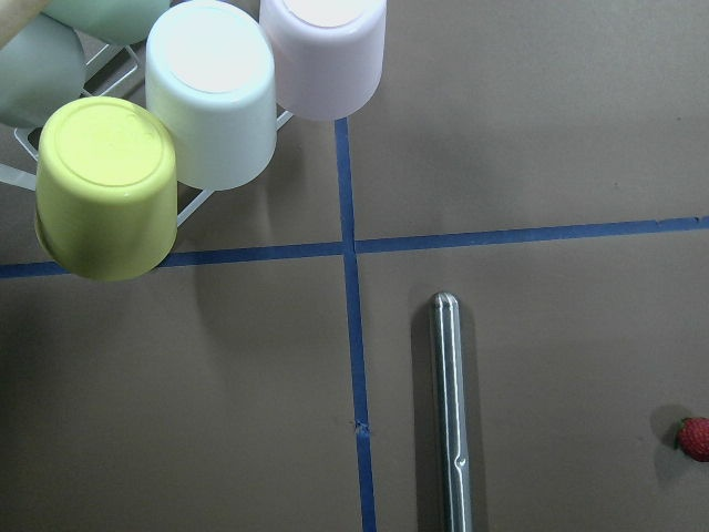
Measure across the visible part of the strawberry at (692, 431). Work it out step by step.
True size ≈ 2.7 cm
Edge pixels: (692, 418), (692, 457)
Size in the image = 457 - 418 = 39 px
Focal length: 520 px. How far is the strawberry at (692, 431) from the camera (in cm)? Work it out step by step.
Distance from the camera = focal length * true size / size in the image = 520 * 2.7 / 39 = 36.0 cm
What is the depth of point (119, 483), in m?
0.375
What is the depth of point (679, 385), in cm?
38.5
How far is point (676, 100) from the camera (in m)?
0.393
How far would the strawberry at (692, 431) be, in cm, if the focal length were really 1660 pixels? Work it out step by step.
Distance from the camera = focal length * true size / size in the image = 1660 * 2.7 / 39 = 114.9 cm
